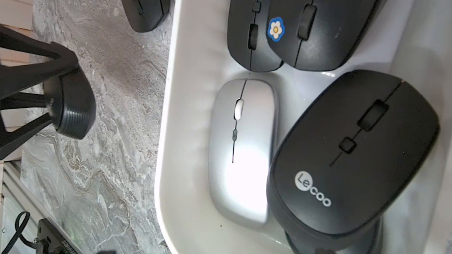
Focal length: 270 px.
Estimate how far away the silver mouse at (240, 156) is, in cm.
20.6
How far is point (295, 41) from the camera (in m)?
0.152
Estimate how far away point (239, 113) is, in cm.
20.2
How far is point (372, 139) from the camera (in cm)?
13.0
